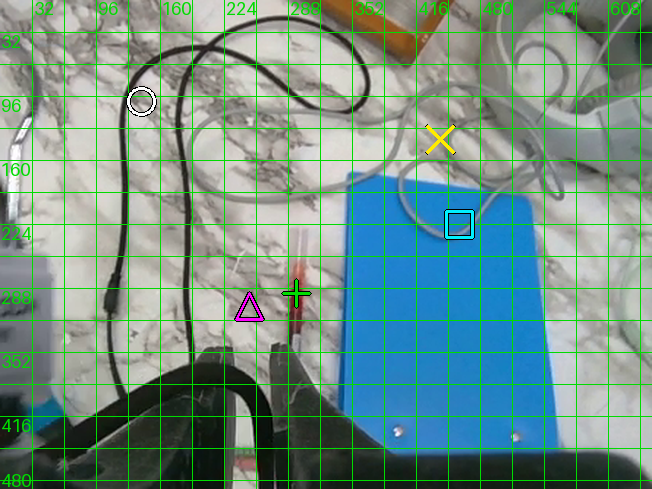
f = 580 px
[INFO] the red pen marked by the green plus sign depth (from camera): 16.9 inches
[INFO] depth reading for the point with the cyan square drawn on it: 18.8 inches
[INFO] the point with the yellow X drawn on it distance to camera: 20.0 inches
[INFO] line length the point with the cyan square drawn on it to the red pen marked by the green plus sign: 5.8 inches
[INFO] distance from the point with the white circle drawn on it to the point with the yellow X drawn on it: 9.9 inches
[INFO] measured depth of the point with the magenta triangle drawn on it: 16.7 inches
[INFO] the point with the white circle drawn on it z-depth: 18.1 inches
